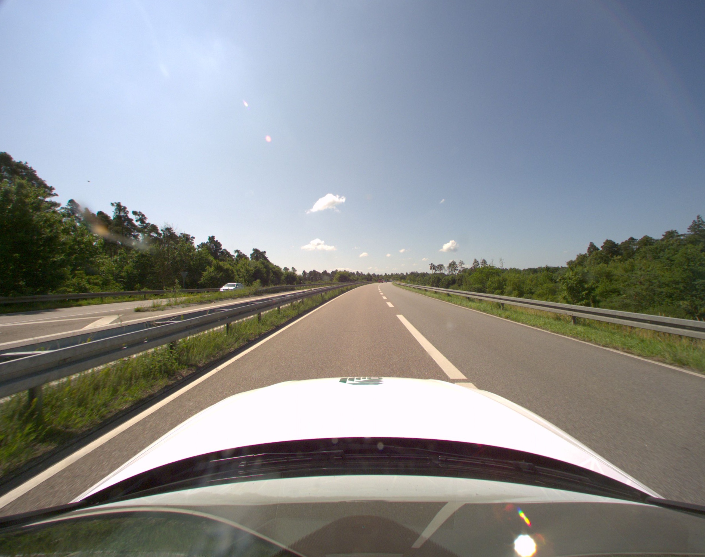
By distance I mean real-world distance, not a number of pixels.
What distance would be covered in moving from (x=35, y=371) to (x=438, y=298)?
785 inches

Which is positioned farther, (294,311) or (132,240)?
(132,240)

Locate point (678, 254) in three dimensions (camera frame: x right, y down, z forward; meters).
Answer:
(37.81, -2.59, 31.06)

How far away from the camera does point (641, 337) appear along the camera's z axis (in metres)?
5.87

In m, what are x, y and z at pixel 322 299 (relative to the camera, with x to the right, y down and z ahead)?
(-2.36, 1.48, 17.76)

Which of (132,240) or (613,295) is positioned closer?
(613,295)

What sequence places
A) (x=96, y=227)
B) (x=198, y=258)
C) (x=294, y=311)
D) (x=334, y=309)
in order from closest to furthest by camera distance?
1. (x=294, y=311)
2. (x=334, y=309)
3. (x=198, y=258)
4. (x=96, y=227)

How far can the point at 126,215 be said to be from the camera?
172 feet

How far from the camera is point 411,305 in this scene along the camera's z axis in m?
15.0

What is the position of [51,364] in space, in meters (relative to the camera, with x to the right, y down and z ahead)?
(-3.19, 0.91, 2.76)

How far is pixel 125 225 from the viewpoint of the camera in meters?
50.9

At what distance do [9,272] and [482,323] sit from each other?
27.1 meters

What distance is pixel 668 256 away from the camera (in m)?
34.4

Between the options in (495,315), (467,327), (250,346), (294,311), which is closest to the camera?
(250,346)

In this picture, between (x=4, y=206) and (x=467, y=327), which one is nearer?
(x=467, y=327)

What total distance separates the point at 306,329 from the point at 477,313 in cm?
747

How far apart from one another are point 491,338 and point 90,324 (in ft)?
42.2

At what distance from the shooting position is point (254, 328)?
7.64 m

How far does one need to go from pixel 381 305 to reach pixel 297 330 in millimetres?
7691

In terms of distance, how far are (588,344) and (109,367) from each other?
29.1ft

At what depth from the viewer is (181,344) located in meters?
5.01

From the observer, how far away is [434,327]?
8228mm

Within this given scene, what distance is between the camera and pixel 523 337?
265 inches
